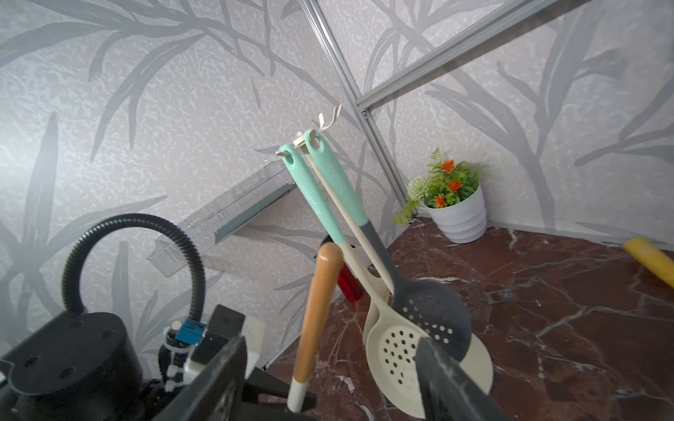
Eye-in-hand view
The distance from the camera to pixel (424, 329) comes out to 31.7 cm.
The camera is separated from pixel (206, 221) by 57.6 cm.
In the depth comparison of pixel (216, 340) and pixel (285, 50), the closer one is pixel (216, 340).
Depth comparison of pixel (581, 99) and pixel (117, 63): the farther is pixel (117, 63).
Seen from the camera, pixel (520, 353) lies at a depth of 34.7 cm.
